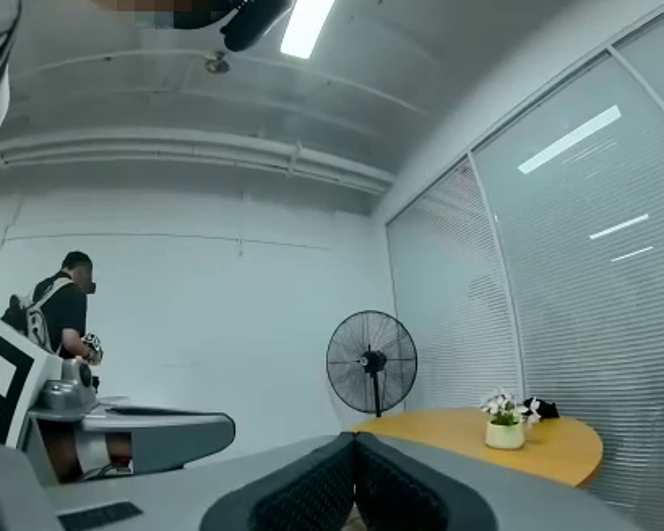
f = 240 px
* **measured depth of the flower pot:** 0.5 meters
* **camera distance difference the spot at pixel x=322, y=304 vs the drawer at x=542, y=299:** not in this picture
